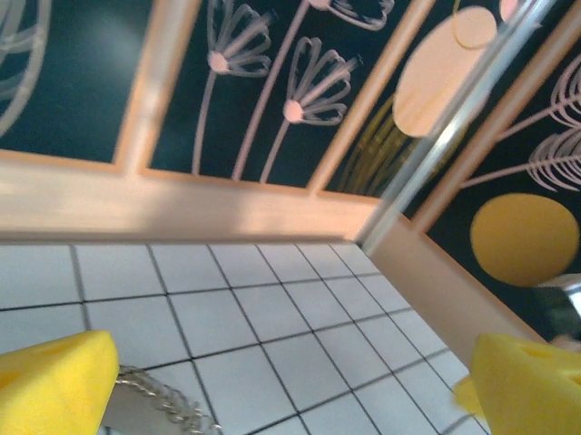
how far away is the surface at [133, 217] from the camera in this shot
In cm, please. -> Maybe 52.9 cm.
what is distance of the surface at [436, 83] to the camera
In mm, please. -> Close to 696 mm.
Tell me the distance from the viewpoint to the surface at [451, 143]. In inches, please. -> The surface at [451, 143] sits about 30.7 in away.
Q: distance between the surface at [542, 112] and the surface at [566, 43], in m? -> I'd say 0.120 m.
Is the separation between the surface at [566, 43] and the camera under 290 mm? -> No.
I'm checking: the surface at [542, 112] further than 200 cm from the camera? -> No.
